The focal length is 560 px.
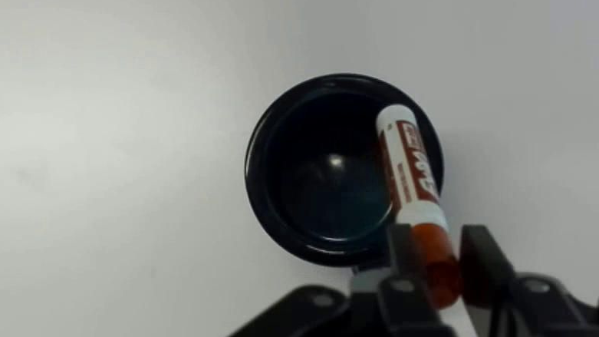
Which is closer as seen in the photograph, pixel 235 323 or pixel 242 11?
pixel 235 323

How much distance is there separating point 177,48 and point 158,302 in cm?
17.2

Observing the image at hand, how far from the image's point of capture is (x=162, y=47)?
0.395m

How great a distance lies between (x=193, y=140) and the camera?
38.7cm

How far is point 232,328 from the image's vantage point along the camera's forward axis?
14.63 inches

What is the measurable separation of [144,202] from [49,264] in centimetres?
7.4

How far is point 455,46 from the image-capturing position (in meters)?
0.390

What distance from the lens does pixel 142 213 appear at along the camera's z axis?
1.253 ft

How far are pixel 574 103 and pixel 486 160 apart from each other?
7.3 cm

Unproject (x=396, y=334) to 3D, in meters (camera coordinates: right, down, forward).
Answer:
(0.017, 0.030, 0.099)

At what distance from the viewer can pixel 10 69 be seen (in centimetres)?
39.6

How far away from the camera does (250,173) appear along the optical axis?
0.290 meters

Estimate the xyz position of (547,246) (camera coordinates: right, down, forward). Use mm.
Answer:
(169, 53, 372)

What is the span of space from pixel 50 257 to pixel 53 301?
1.14 inches

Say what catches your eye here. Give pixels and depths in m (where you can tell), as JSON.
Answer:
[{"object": "mug", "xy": [329, 175], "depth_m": 0.364}, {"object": "marker", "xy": [408, 160]}]

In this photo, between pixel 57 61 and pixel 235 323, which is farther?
pixel 57 61

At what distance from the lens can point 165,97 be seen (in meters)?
0.391
